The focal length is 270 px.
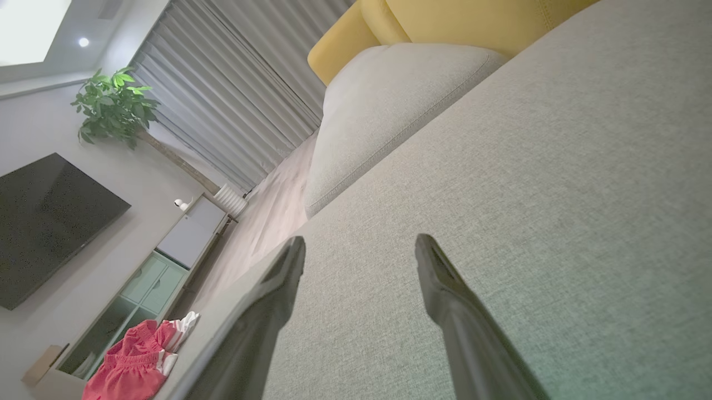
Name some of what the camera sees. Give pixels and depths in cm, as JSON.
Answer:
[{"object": "low cabinet", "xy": [144, 289], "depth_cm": 195.2}, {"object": "dark flat screen", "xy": [49, 223], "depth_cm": 190.8}, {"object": "leafy green plant", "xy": [110, 106], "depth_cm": 253.7}]

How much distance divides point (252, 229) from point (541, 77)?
96.45 inches

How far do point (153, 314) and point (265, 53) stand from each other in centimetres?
297.9

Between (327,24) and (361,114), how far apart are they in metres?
3.076

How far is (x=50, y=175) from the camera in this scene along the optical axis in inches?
81.86

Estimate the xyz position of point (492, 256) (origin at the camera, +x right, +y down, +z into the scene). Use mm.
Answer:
(87, 22, 176)

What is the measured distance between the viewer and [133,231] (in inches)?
98.17

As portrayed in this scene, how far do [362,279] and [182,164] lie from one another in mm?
3609

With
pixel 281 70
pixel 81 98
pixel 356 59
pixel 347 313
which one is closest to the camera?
pixel 347 313

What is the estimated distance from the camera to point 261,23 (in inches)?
119.82

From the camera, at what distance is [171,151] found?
10.211 ft

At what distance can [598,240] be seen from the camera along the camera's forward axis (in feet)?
0.462

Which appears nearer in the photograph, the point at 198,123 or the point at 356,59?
the point at 356,59

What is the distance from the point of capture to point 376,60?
1.273 metres

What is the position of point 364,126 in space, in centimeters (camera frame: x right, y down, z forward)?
(1.9, -23.2, 66.2)

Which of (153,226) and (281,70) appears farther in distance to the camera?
(281,70)

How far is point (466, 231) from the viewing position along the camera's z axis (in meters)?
0.201

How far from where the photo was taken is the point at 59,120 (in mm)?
2479
